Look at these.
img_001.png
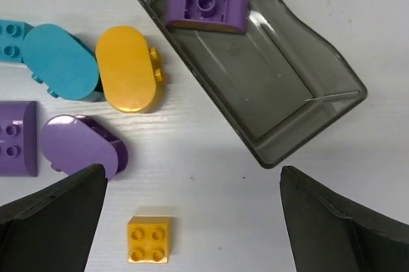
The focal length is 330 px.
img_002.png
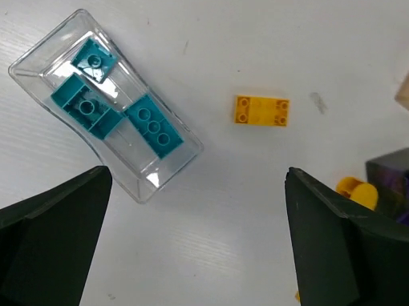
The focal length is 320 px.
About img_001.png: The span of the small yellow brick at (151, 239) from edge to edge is 3.3 centimetres.
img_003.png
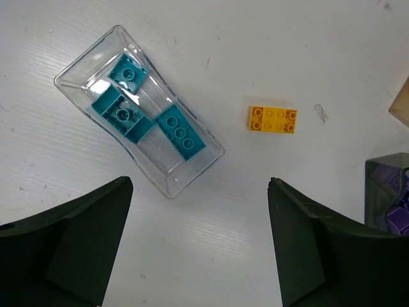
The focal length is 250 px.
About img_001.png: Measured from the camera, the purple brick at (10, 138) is 25.0 centimetres away.
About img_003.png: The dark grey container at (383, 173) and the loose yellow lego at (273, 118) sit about 19.7 centimetres from each other.
